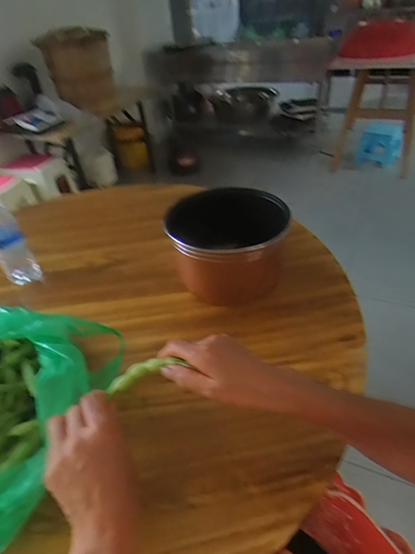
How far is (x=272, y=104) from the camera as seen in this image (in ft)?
7.61

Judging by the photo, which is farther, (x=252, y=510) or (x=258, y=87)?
(x=258, y=87)

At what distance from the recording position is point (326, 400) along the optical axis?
34.3 cm

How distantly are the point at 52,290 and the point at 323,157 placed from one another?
6.821 feet

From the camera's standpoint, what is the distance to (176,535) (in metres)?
0.39

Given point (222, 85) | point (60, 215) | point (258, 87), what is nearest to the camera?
point (60, 215)

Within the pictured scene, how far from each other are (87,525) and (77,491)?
2.6cm

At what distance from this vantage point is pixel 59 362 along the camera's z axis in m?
0.45

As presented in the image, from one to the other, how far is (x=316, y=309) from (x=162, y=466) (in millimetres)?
357

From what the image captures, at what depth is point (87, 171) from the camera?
2.36 m

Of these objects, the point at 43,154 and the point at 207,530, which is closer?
the point at 207,530

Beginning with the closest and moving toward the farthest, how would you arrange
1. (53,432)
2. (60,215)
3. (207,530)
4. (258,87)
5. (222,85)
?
(53,432) < (207,530) < (60,215) < (258,87) < (222,85)

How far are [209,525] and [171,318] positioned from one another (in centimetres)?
32.9

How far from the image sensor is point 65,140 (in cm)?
194.7

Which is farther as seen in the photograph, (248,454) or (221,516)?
(248,454)

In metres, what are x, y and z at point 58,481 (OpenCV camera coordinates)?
(-0.127, 0.174, 0.302)

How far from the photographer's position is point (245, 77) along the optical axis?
2.40m

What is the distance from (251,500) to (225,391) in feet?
0.58

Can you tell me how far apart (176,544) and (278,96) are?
2.35 meters

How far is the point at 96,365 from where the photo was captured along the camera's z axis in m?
0.59

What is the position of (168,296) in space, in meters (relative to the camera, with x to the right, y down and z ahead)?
(-0.076, 0.038, 0.684)

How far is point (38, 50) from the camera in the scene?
5.973ft

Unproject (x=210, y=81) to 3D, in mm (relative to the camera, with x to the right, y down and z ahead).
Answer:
(19, -1391, 2522)
